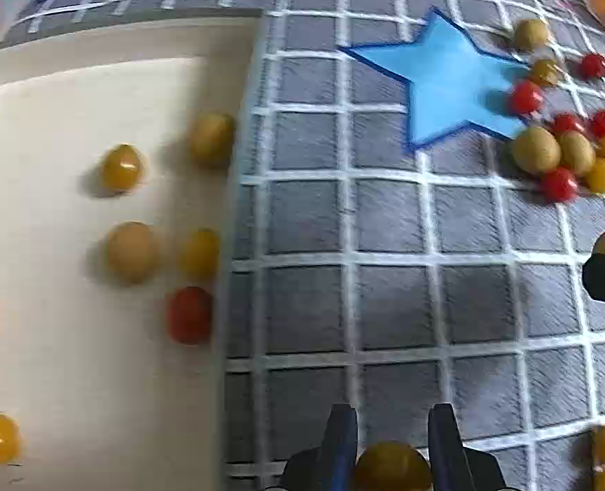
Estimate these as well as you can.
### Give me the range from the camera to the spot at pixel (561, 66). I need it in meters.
0.249

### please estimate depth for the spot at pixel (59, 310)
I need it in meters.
0.176

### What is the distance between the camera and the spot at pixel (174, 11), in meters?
0.210

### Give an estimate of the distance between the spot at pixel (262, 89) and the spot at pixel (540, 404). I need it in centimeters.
21.3

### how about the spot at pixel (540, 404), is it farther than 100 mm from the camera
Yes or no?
yes

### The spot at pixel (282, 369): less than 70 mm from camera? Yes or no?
no

